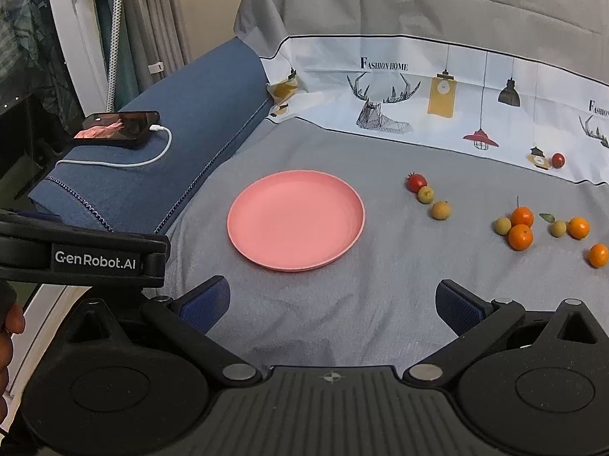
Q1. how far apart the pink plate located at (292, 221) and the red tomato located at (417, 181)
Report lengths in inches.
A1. about 8.5 inches

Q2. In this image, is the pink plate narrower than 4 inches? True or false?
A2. false

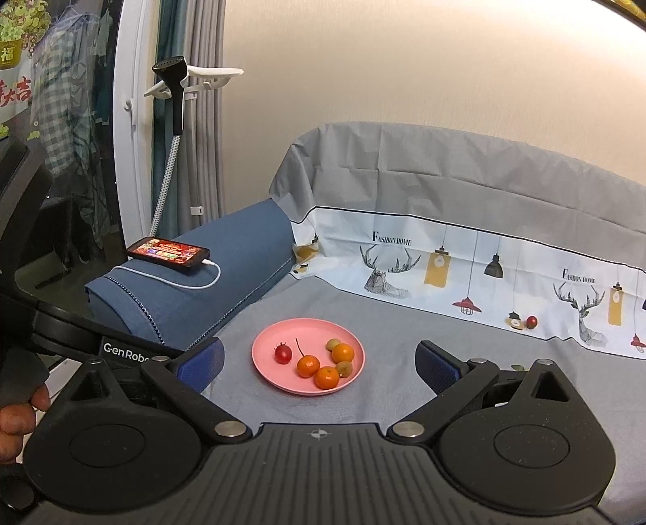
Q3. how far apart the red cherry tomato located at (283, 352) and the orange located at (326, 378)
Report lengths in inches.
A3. about 3.7 inches

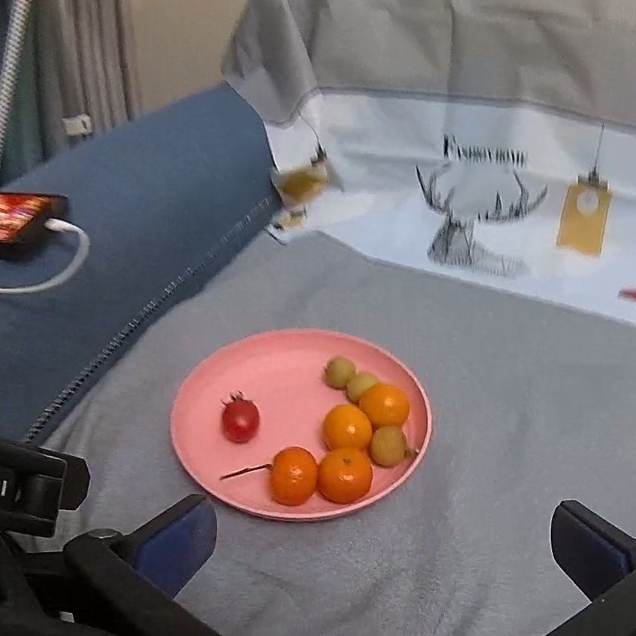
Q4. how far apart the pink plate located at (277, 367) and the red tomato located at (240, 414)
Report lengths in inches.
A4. about 3.1 inches

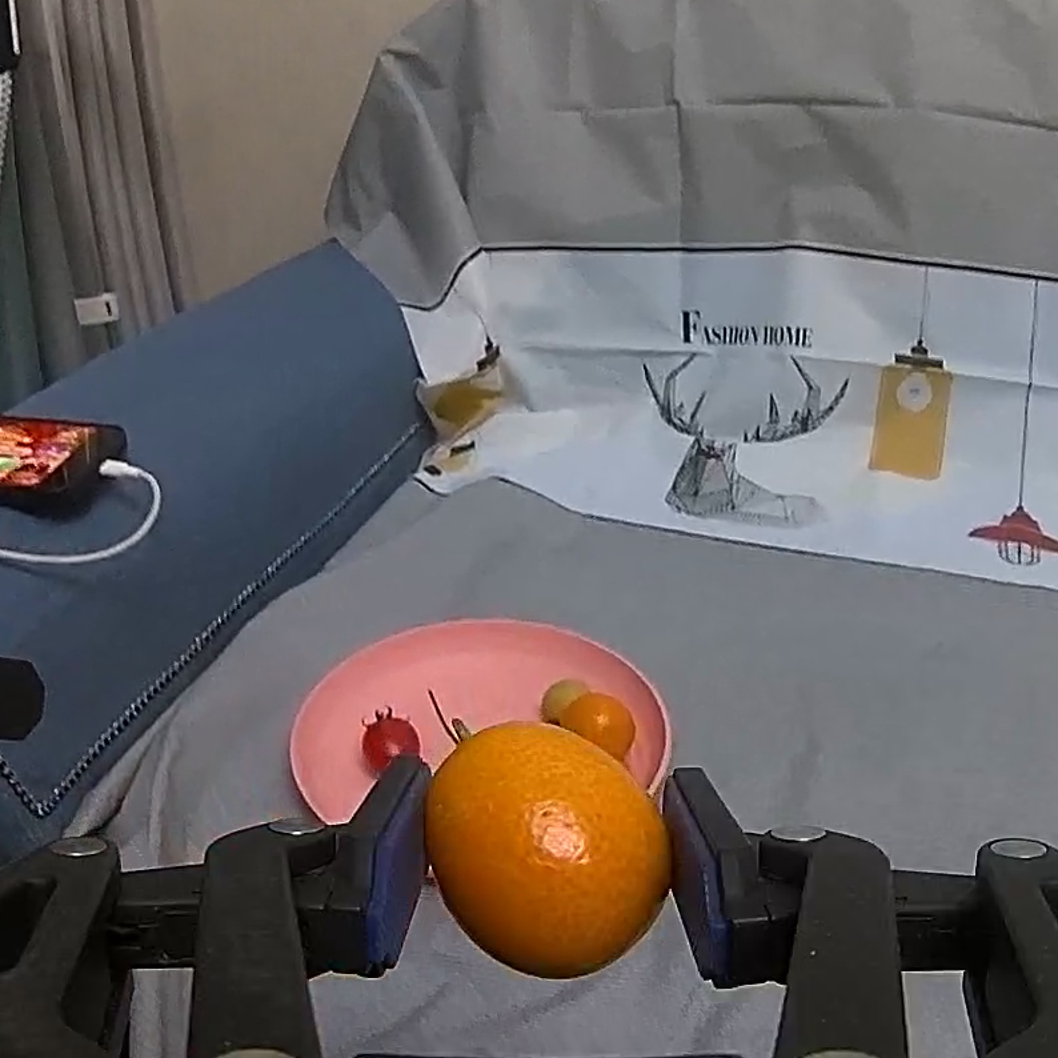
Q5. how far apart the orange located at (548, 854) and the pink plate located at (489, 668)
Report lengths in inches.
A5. about 18.6 inches

